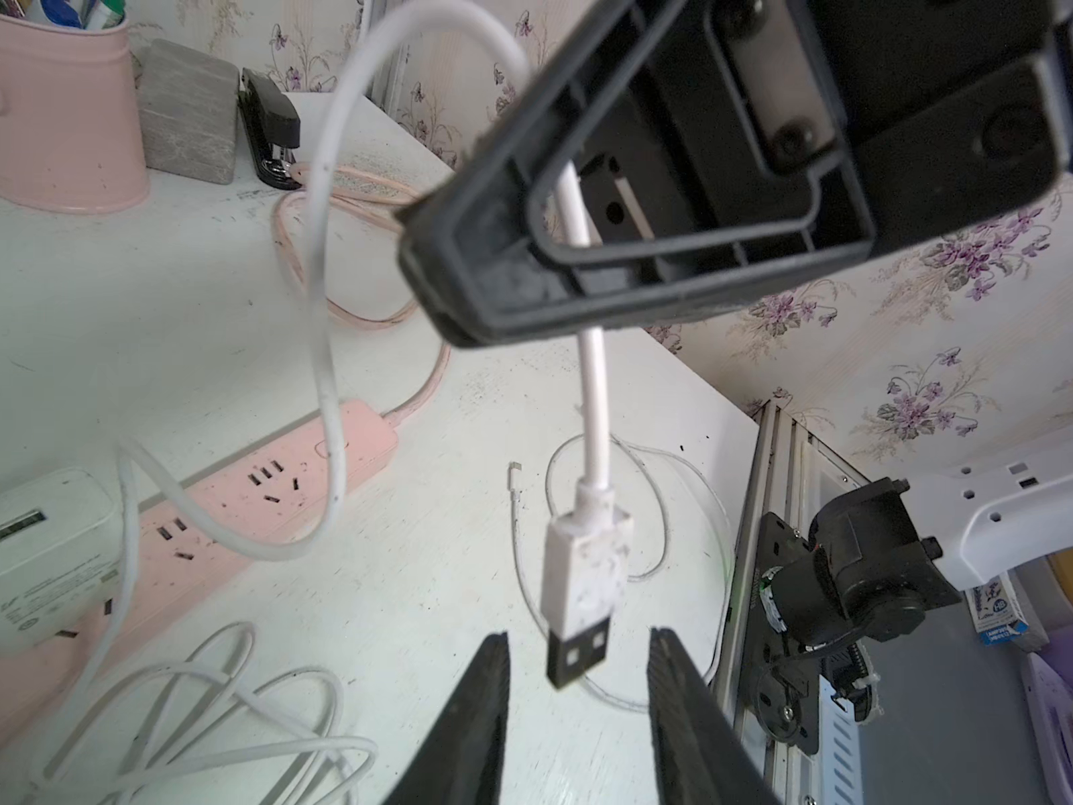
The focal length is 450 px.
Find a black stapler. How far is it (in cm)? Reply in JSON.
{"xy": [270, 124], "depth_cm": 40.8}
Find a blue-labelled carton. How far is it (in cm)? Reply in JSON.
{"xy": [999, 614], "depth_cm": 54.4}
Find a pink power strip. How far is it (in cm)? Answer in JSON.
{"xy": [371, 437], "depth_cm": 29.6}
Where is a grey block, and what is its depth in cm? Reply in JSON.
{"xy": [188, 112], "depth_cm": 38.9}
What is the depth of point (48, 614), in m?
0.171
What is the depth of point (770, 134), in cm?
8.1
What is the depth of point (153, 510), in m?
0.219
